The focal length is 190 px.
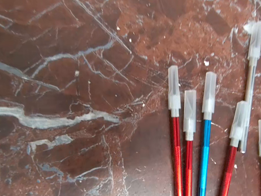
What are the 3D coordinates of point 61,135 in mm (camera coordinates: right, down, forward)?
(-60, 32, 173)

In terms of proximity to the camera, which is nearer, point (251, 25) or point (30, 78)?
point (30, 78)

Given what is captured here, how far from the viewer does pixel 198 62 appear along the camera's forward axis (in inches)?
8.24

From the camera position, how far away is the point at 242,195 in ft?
0.642

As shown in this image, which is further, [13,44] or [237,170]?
[237,170]

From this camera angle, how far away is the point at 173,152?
188 millimetres

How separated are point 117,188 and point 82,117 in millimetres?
70

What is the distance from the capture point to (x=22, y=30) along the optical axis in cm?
18.1

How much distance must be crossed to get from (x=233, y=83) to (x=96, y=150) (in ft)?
0.550

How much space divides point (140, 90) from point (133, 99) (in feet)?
0.038

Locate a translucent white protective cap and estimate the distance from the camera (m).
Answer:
[208, 91], 0.195 m

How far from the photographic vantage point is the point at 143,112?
0.623 ft

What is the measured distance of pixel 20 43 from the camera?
179 millimetres

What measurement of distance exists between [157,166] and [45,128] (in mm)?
110

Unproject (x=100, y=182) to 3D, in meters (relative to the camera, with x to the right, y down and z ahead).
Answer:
(-0.027, 0.074, 0.172)

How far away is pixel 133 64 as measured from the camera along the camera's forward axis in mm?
195

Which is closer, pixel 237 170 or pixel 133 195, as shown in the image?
pixel 133 195

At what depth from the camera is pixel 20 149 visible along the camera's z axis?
0.544 ft
